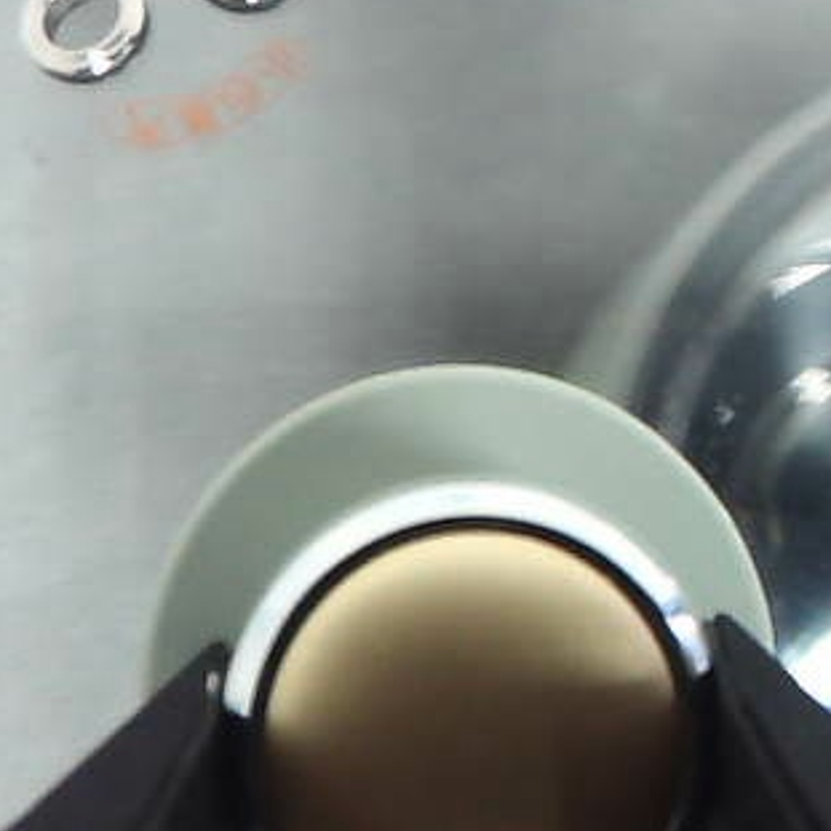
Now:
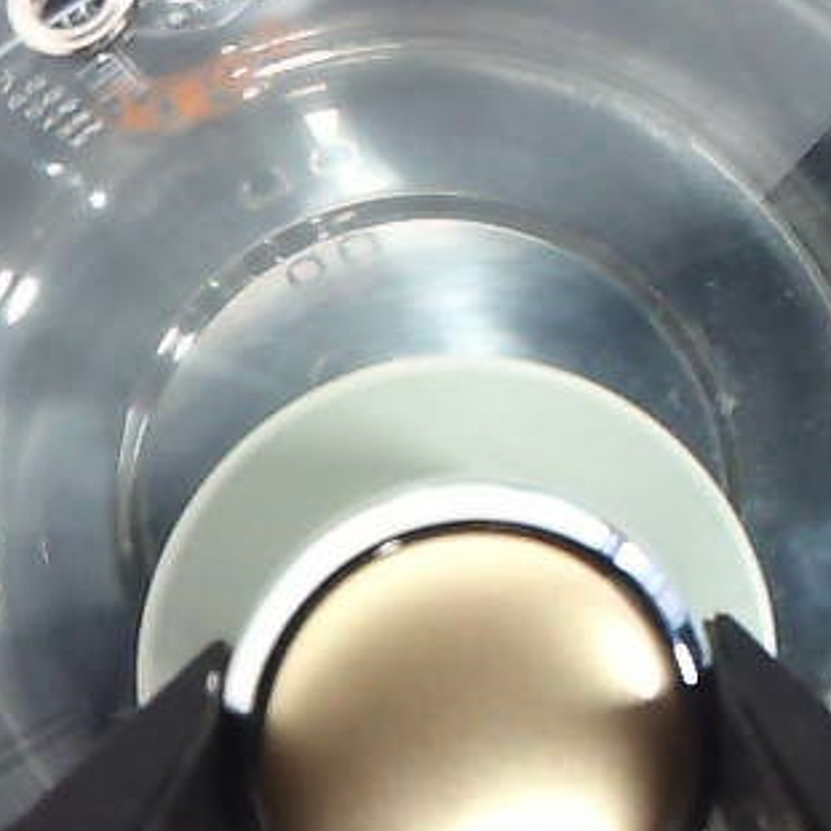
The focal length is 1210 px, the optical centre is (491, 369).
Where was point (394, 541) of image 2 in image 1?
moved
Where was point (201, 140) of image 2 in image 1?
out of view
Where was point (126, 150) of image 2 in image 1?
out of view
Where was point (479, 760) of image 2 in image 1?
moved
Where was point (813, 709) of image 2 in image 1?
on the gripper
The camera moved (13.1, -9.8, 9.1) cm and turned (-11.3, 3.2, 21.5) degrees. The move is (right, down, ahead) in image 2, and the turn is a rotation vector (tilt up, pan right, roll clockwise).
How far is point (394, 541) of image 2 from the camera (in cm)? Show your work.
In image 1: it moved, so can't triangulate
Depth: about 9.1 cm
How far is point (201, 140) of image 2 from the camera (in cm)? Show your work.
In image 1: out of view, so can't triangulate
Depth: about 20.1 cm
